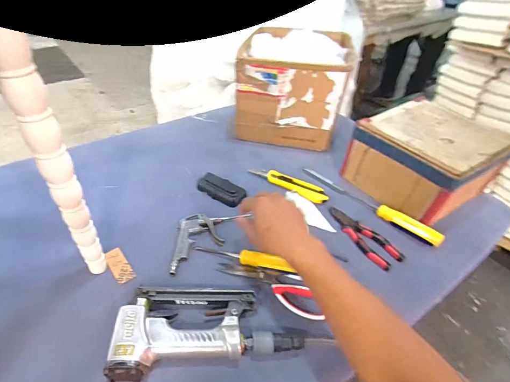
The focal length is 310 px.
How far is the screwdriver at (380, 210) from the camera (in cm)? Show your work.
Edge pixels: (304, 168), (442, 242)
Actual span across the view: about 31.5 cm
Span in pixels = sqrt((442 - 304)^2 + (242 - 168)^2) = 157 px
Depth = focal length * actual span / span in pixels = 310 * 31.5 / 157 = 62.2 cm
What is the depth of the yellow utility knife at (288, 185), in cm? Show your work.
Edge pixels: (254, 170), (325, 202)
Actual span across the view: about 16.9 cm
Span in pixels = sqrt((325 - 254)^2 + (202 - 170)^2) = 78 px
Depth = focal length * actual span / span in pixels = 310 * 16.9 / 78 = 67.2 cm
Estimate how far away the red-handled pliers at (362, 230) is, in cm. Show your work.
Edge pixels: (329, 210), (390, 264)
Actual span across the view: about 15.2 cm
Span in pixels = sqrt((390 - 329)^2 + (264 - 210)^2) = 81 px
Depth = focal length * actual span / span in pixels = 310 * 15.2 / 81 = 58.2 cm
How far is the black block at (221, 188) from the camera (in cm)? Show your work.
Edge pixels: (199, 178), (242, 200)
Actual span across the view: about 10.1 cm
Span in pixels = sqrt((242 - 199)^2 + (200 - 178)^2) = 48 px
Depth = focal length * actual span / span in pixels = 310 * 10.1 / 48 = 65.2 cm
